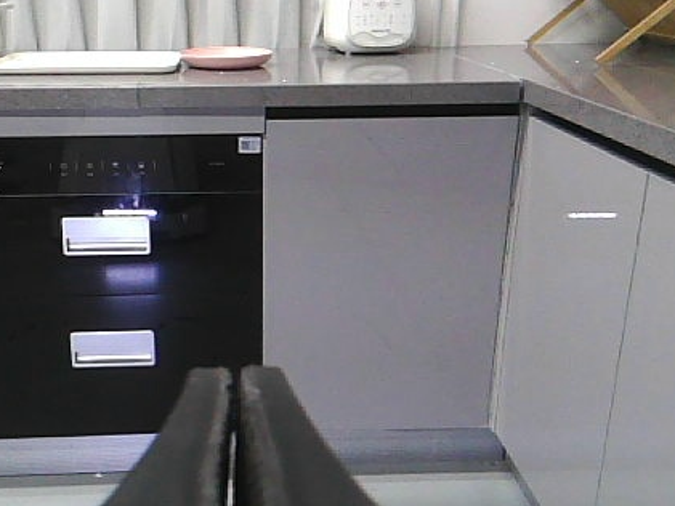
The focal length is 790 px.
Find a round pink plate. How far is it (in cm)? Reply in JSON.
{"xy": [222, 56], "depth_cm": 158.1}
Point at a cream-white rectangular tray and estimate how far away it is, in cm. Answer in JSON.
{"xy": [36, 61], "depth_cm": 165.1}
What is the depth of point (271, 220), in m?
1.496
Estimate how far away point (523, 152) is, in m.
1.443
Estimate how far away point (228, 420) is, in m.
0.099
